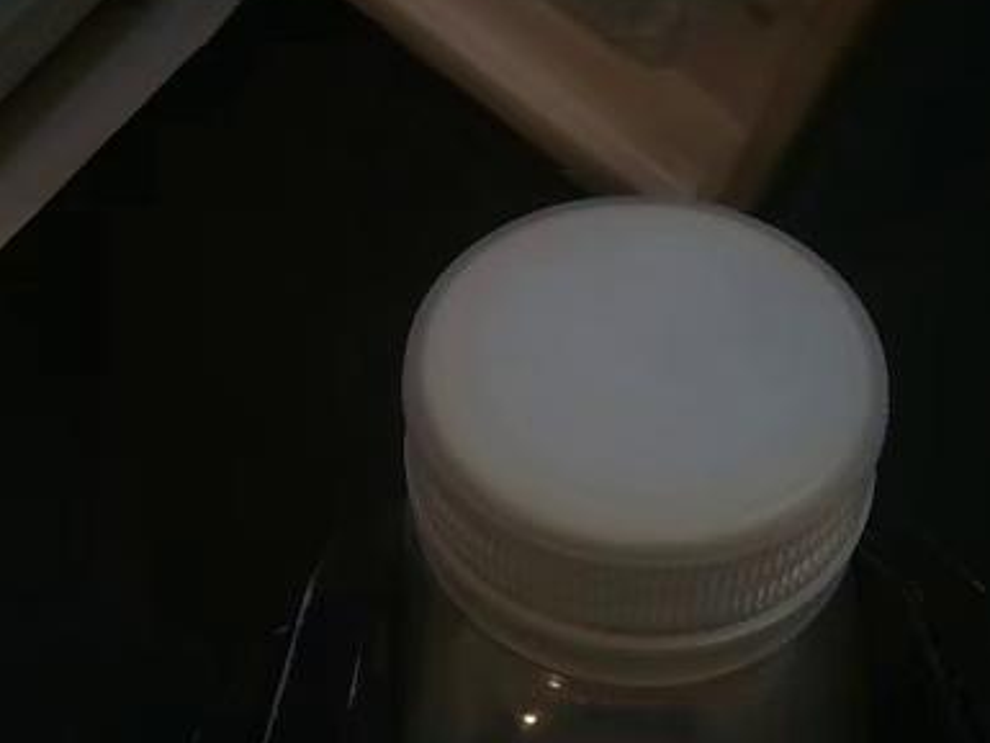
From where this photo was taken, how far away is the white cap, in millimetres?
Looks like 75 millimeters.
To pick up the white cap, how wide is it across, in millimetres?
34 millimeters wide.
